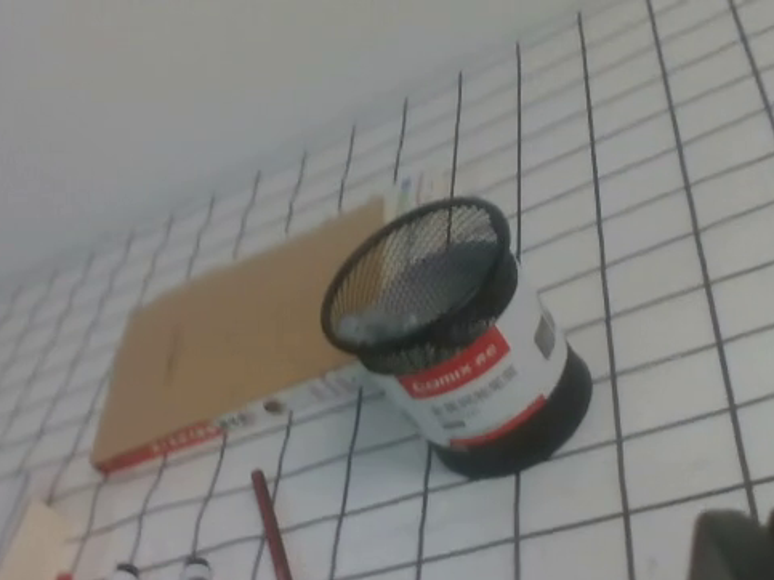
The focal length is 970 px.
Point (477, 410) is 4.4 cm above the work surface.
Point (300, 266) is 2.6 cm above the work surface.
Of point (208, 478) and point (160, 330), point (160, 330) is higher.
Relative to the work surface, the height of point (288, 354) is 2.0 cm.
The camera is 30.7 cm above the work surface.
